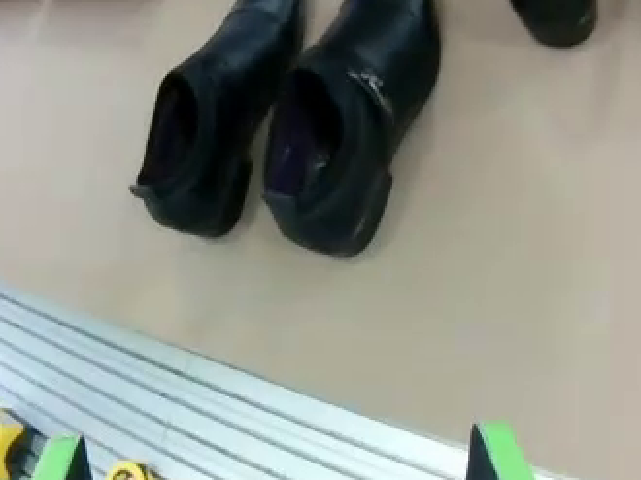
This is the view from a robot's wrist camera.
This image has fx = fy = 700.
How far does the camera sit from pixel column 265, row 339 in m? 0.576
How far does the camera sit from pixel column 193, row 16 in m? 0.715
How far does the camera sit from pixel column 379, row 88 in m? 0.506
